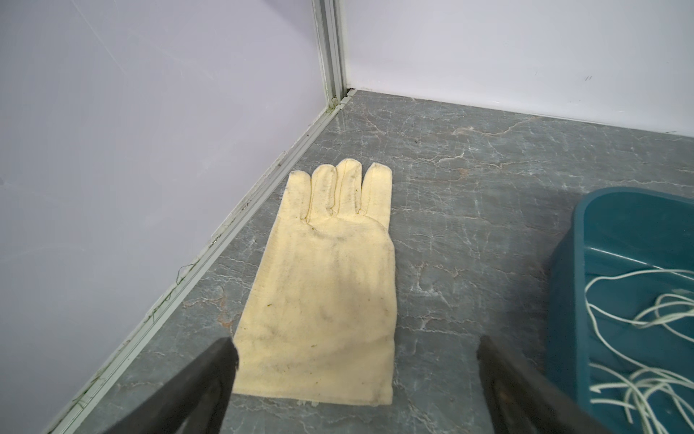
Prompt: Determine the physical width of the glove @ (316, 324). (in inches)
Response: 5 in.

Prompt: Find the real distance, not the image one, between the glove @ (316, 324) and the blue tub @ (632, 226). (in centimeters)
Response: 27 cm.

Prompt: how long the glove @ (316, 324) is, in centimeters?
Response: 23 cm.

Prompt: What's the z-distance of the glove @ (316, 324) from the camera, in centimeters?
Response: 21 cm.

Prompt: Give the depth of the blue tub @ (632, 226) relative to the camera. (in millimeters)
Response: 200 mm.

